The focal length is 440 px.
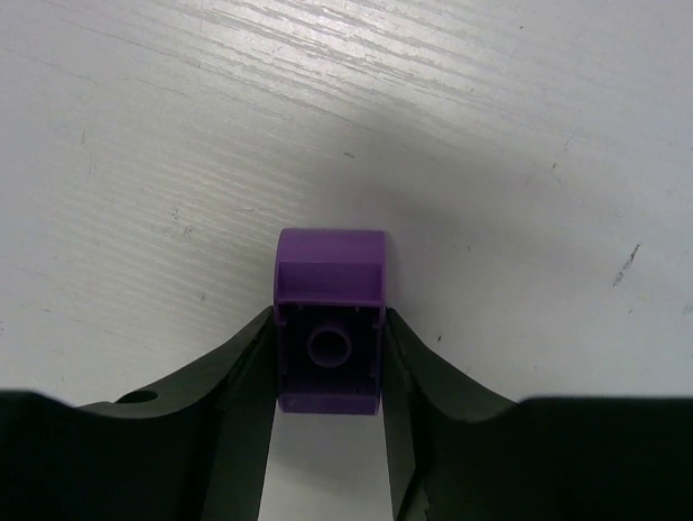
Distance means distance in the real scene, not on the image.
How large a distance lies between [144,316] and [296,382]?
0.061 metres

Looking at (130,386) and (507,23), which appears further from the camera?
(130,386)

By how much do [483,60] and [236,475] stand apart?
12.2cm

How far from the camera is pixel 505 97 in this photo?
0.415 feet

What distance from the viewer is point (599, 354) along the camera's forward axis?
0.150 m

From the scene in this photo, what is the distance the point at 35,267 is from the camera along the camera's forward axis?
14.8 centimetres

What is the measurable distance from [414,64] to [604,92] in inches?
2.19

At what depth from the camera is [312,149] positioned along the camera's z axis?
133 mm

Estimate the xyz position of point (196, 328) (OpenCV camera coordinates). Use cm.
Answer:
(-5.2, 2.4, 15.2)

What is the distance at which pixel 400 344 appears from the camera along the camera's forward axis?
0.109m

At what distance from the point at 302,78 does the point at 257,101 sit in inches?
0.58

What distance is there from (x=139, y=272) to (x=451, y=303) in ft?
0.344

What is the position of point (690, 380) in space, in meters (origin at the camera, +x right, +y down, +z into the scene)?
(0.122, 0.042, 0.152)

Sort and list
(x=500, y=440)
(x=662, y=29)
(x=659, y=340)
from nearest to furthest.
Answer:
(x=500, y=440)
(x=662, y=29)
(x=659, y=340)

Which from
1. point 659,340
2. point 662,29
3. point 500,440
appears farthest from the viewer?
point 659,340

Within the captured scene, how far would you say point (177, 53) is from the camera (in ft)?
0.413

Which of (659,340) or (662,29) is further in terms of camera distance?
(659,340)

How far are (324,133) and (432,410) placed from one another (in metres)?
0.091

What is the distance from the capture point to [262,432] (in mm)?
111

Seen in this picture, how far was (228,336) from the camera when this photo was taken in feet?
0.502

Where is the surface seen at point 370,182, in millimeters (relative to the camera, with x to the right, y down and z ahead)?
(7, -24, 135)

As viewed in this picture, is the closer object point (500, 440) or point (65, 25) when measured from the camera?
point (500, 440)

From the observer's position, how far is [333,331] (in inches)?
4.90
